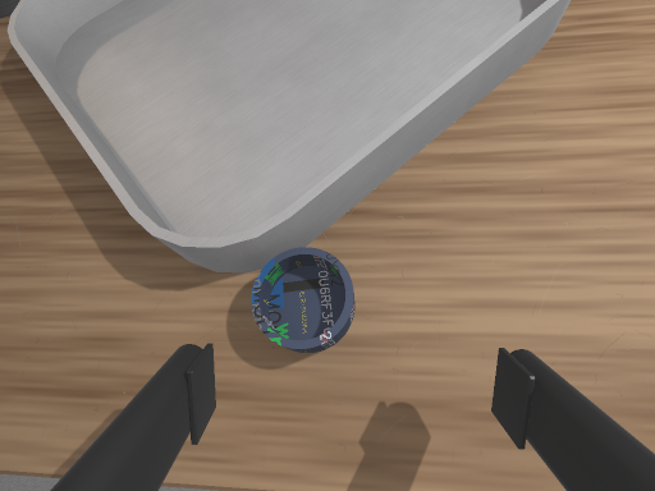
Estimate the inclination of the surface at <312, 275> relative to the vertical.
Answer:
90°
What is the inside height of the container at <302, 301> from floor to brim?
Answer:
16 mm
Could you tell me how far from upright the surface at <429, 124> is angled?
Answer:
0°
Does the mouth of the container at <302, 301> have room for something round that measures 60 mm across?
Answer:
no
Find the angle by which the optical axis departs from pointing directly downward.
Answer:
24°
